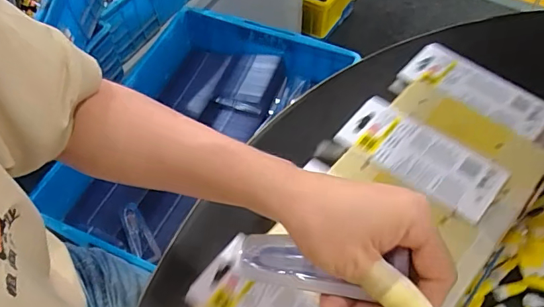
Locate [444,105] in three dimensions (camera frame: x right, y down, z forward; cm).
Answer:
(19.1, -5.2, 52.0)

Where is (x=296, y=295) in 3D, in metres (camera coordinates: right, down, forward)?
(0.021, 0.123, 0.392)

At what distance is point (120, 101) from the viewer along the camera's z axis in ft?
1.090

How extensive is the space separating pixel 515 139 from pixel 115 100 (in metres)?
0.404

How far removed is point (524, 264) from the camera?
442 mm

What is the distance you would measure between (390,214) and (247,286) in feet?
0.612

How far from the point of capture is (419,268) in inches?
9.97

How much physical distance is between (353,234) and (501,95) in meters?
0.379

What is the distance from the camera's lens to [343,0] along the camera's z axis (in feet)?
5.089

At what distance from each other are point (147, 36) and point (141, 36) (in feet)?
0.057

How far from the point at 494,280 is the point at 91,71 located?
15.72 inches

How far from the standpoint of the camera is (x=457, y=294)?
15.78 inches

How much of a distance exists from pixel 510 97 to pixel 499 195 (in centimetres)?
14.3

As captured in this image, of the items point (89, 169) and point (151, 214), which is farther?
point (151, 214)

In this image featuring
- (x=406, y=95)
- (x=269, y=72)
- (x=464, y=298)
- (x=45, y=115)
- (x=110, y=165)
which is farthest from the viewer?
(x=269, y=72)

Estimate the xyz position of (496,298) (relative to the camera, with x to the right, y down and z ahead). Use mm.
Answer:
(209, 135, 427)

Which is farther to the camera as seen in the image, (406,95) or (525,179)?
(406,95)

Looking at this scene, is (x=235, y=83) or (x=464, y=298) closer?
(x=464, y=298)

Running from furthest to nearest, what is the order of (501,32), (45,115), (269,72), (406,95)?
(269,72), (501,32), (406,95), (45,115)

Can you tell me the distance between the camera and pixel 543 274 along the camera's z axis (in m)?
0.441

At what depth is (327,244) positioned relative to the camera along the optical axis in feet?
0.840

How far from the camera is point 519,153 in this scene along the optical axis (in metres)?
0.485

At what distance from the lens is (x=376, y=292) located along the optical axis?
0.816 feet
